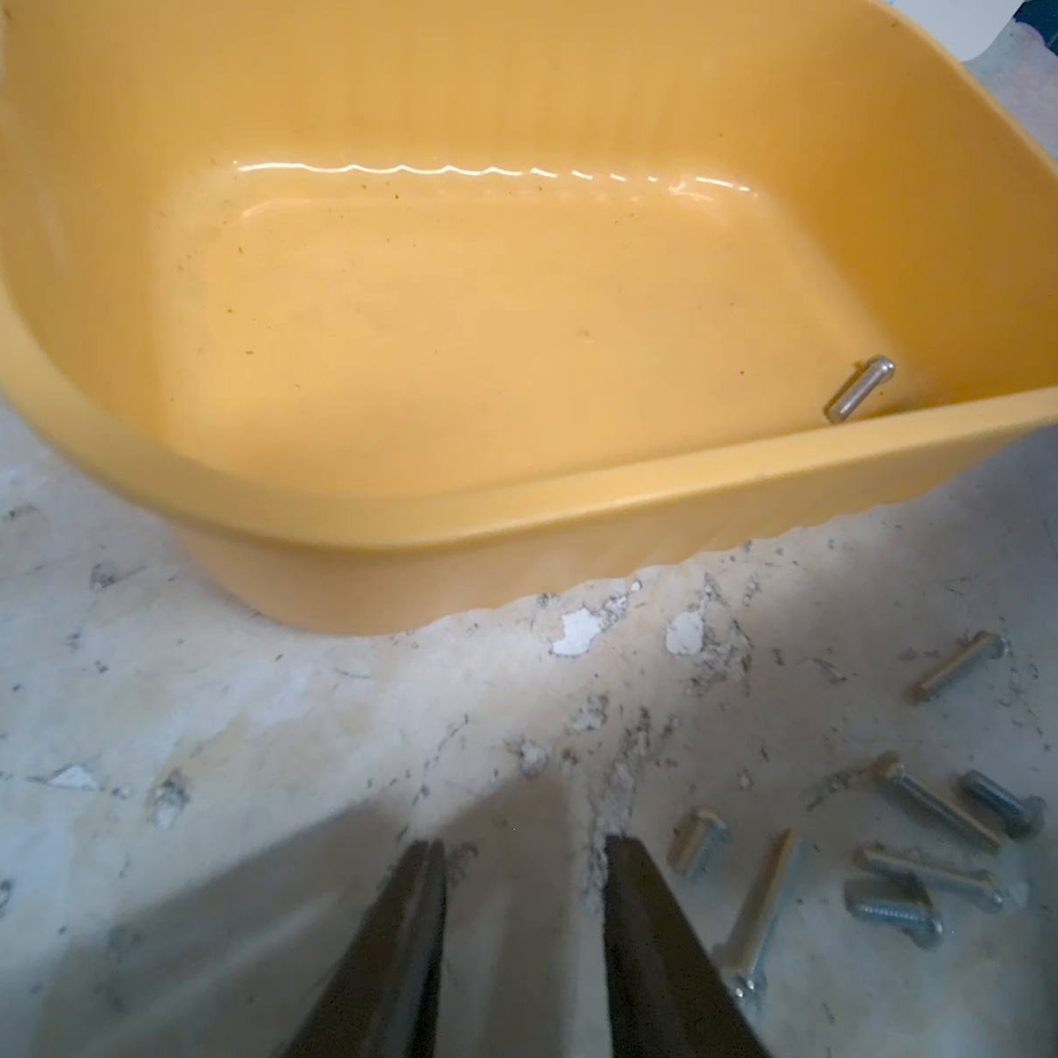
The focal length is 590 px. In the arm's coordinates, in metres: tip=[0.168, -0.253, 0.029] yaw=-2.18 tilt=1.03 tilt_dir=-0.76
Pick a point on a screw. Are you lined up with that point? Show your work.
Screw: at (1023, 813)
Where the gripper would land, going straight down: (508, 871)
Error right in the image ~ 0.127 m
Error up in the image ~ 0.013 m
Image right, in the arm's axes = (cos(yaw), sin(yaw)) = (cos(-2.18), sin(-2.18)) = (-0.572, -0.820)
Image up, in the arm's axes = (-sin(yaw), cos(yaw)) = (0.820, -0.572)
Move = error right * image right + error up * image up = 0.127 * (-0.572, -0.820) + 0.013 * (0.820, -0.572) = (-0.062, -0.112) m
Goal = tip + move = (0.168, -0.253) + (-0.062, -0.112) = (0.106, -0.365) m
Distance to move = sqrt((-0.062)**2 + (-0.112)**2) = 0.128 m
Lined up (within 0.02 m)? 0.128 >= 0.02, so no
